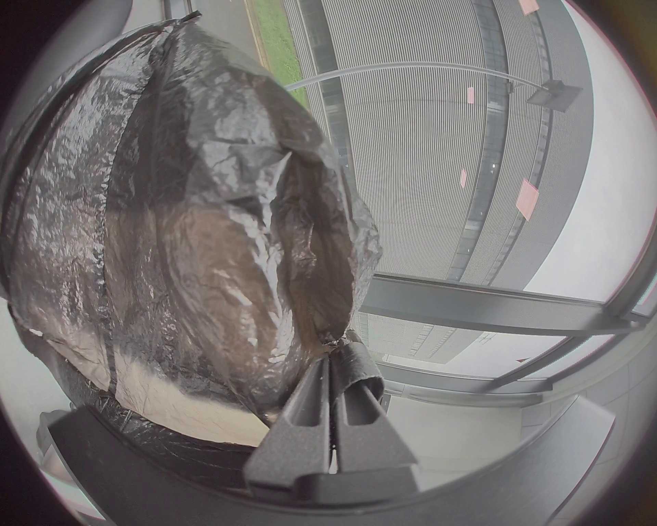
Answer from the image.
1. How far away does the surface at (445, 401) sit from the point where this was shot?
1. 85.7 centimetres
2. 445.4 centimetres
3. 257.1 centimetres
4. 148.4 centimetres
4. 148.4 centimetres
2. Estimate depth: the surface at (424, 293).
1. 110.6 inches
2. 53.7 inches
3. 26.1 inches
3. 26.1 inches
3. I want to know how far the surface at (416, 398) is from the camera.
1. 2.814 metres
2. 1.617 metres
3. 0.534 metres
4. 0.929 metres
2. 1.617 metres
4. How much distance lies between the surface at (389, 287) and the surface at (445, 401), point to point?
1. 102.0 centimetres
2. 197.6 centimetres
2. 197.6 centimetres
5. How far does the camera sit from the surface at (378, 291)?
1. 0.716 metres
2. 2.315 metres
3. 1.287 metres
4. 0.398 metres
1. 0.716 metres
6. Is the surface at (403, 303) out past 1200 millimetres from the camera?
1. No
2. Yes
1. No
